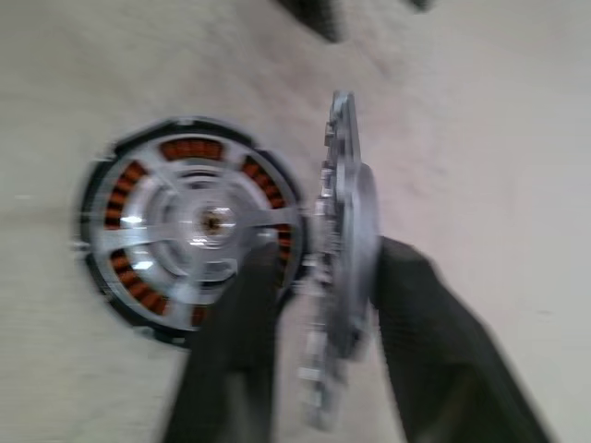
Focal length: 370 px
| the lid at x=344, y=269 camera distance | 0.077 m |
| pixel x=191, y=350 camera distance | 0.064 m |
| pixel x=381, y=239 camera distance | 0.087 m |
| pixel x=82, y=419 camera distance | 0.134 m |
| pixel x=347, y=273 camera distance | 0.077 m |
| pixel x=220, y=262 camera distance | 0.156 m |
